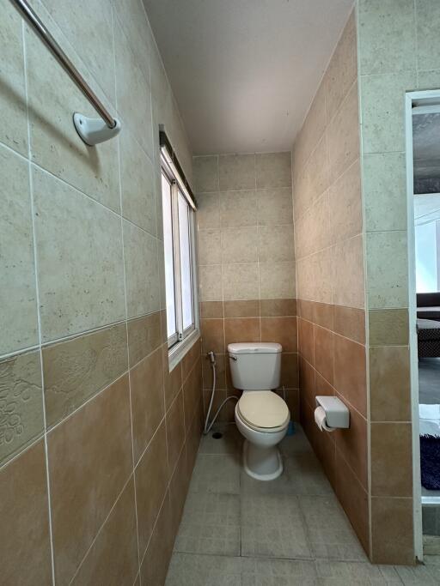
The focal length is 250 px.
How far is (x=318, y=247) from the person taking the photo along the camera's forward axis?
1621mm

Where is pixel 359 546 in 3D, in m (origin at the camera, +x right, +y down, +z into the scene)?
(0.64, 1.17, 1.16)

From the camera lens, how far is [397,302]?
108 centimetres

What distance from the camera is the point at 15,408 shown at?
0.39m

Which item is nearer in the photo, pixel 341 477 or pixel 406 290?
pixel 406 290

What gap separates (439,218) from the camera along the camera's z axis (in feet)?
11.6

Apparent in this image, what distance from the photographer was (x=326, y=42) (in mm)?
1224

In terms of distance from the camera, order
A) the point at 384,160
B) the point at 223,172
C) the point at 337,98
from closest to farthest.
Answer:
the point at 384,160, the point at 337,98, the point at 223,172

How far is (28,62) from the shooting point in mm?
439

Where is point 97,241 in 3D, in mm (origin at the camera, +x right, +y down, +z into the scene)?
(-310, -130, 637)

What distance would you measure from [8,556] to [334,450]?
1.53 m

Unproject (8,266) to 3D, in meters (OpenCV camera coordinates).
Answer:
(-0.33, -0.04, 0.39)

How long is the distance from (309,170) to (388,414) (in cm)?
151

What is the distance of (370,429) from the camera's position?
3.59ft

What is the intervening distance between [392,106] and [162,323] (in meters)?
1.34

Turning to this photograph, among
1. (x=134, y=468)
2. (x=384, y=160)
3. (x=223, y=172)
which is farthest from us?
(x=223, y=172)

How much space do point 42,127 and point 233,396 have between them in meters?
2.14

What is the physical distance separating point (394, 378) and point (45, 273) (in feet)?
4.26

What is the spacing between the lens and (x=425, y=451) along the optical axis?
1573mm

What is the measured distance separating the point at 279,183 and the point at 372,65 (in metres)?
1.11

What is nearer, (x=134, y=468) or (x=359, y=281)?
(x=134, y=468)

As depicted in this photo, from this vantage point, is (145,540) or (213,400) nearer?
(145,540)

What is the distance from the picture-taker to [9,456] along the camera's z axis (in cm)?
37
